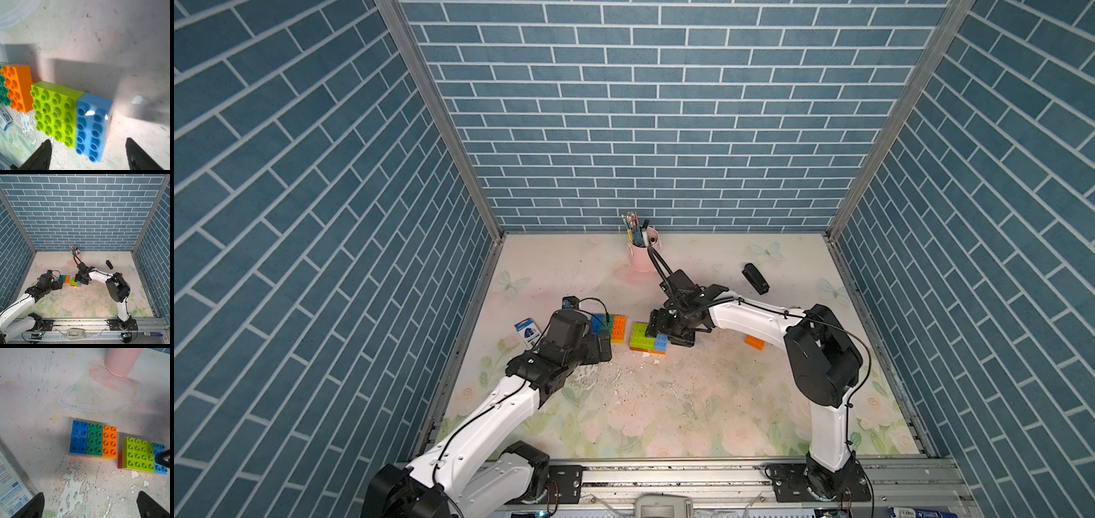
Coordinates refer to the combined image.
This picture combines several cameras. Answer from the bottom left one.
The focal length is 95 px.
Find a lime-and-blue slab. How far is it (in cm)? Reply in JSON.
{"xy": [138, 455], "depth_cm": 20.1}
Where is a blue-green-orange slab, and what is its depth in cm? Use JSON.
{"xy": [93, 439], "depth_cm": 19.5}
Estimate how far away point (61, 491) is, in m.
0.192
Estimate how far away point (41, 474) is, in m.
0.194
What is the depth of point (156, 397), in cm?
32.2
